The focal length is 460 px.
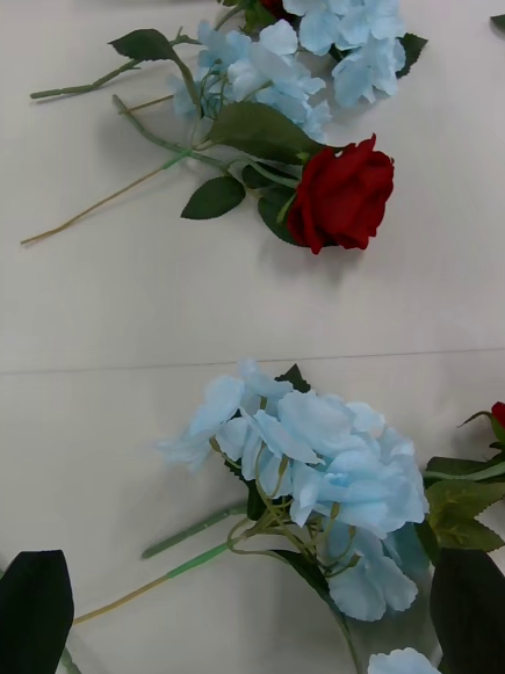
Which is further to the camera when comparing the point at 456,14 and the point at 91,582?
the point at 456,14

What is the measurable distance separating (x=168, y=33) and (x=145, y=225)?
0.252 m

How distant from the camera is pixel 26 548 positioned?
0.989ft

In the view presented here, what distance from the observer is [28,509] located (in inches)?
12.23

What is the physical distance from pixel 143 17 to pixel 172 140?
0.623 ft

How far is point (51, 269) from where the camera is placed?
38.3 cm

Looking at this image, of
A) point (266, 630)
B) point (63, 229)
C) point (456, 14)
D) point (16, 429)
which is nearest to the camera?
point (266, 630)

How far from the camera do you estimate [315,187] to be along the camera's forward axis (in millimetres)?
320

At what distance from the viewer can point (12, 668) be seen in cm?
8.0

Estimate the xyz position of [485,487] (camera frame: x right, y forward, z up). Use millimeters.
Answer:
(137, 269, -89)

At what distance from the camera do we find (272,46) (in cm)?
33.6

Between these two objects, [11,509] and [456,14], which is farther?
[456,14]

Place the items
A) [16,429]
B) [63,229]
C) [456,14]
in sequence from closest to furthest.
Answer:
[16,429] < [63,229] < [456,14]

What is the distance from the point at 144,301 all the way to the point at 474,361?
0.834 feet

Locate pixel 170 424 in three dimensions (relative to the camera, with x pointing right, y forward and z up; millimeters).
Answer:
(-60, 328, -63)

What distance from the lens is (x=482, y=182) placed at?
1.284 feet

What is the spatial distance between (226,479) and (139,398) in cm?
8.8

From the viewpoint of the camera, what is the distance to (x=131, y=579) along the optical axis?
29.1cm

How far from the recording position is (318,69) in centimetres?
45.4

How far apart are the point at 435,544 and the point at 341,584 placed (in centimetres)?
6.8

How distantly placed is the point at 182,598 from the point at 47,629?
220mm

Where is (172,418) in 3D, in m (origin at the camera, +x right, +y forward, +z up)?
(-0.058, 0.329, -0.059)

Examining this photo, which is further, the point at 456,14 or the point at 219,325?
the point at 456,14
